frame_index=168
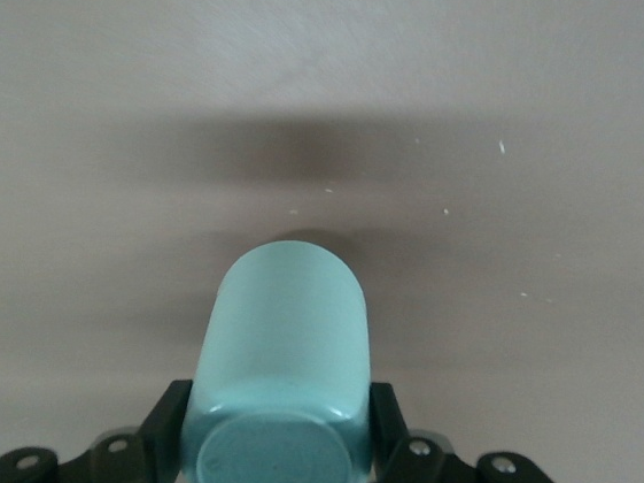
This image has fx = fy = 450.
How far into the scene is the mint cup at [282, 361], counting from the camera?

Depth: 13.0 centimeters.

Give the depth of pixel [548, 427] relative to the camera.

Its depth is about 26.7 centimeters.

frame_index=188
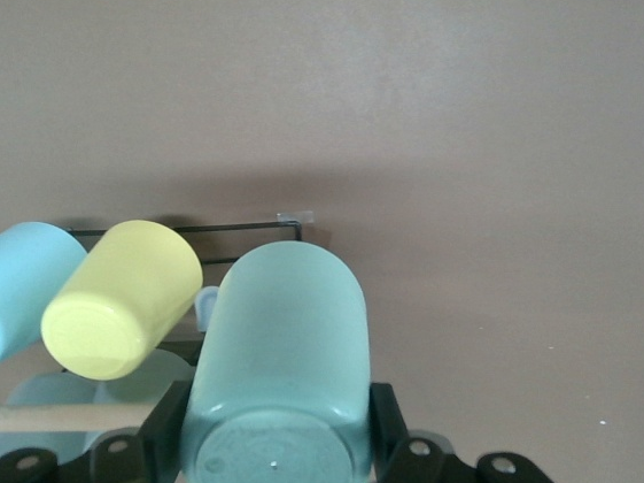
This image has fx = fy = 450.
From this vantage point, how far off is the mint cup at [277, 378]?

Somewhere near 12.4 centimeters.

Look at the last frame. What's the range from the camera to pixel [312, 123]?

Maybe 36.0 centimeters.

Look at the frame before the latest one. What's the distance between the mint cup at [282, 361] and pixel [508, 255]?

Around 14.8 centimeters.

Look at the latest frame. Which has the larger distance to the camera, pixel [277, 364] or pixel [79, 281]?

Pixel [79, 281].

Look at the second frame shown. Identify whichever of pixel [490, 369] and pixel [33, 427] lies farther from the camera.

I think pixel [490, 369].

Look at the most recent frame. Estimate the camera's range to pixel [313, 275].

Close to 17.7 centimeters.

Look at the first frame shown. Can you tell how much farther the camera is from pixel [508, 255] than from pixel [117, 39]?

The gap is 3.7 centimeters.

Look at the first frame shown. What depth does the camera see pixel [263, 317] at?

Roughly 15.1 centimeters.

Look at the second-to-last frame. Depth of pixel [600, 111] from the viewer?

That's 20.6 centimeters.

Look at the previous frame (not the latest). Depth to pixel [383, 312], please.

Looks like 23.9 centimeters.

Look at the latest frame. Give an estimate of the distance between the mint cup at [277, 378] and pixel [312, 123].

I'd say 27.1 centimeters.

